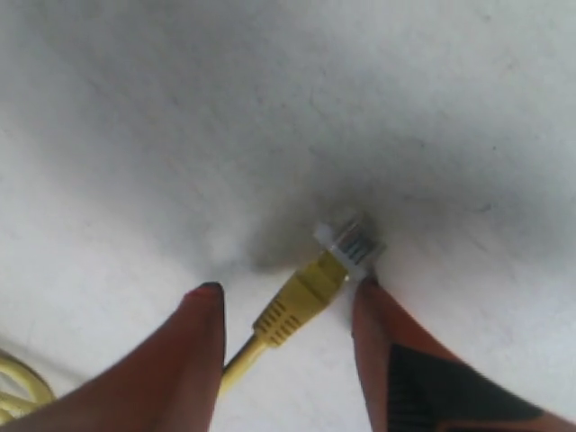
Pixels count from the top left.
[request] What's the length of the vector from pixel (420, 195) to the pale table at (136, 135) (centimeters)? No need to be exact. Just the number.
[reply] 8
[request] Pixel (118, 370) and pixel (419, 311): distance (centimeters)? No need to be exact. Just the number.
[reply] 8
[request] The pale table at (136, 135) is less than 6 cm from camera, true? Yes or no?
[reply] No
